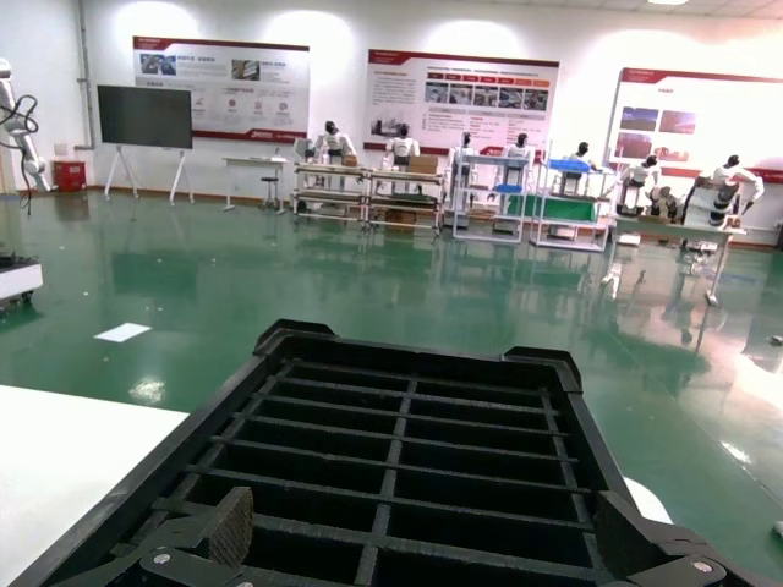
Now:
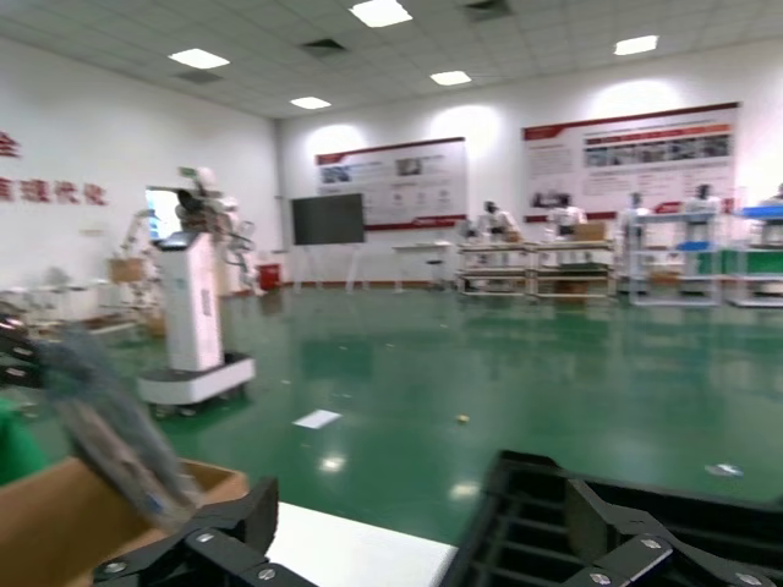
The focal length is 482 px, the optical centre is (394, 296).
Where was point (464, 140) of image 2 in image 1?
[308, 50]
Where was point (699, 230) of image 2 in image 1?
[514, 175]
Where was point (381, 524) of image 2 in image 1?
hidden
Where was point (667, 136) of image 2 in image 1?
[500, 83]
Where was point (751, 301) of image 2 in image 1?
[546, 242]
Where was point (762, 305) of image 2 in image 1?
[553, 245]
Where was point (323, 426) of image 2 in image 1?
[131, 339]
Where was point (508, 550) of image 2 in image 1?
[269, 402]
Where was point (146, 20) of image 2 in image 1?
out of view
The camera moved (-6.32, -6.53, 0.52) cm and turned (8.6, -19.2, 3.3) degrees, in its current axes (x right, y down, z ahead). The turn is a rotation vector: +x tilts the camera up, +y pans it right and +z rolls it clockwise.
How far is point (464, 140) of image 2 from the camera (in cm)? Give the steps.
Same point in image 1: (308, 50)
Lens distortion: small
Without the rotation = (308, 50) rotated by (-8.6, 19.2, -3.3) degrees = (460, 137)
Shift in x = 460 - 464 = -4 px, too small to triangulate
Depth by eye: about 785.1 cm
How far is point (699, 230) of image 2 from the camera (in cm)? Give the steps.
Same point in image 1: (514, 175)
Lens distortion: small
Without the rotation = (514, 175) rotated by (-8.6, 19.2, -3.3) degrees = (696, 225)
Shift in y = 225 - 230 = -5 px, too small to triangulate
Depth by eye: about 580.0 cm
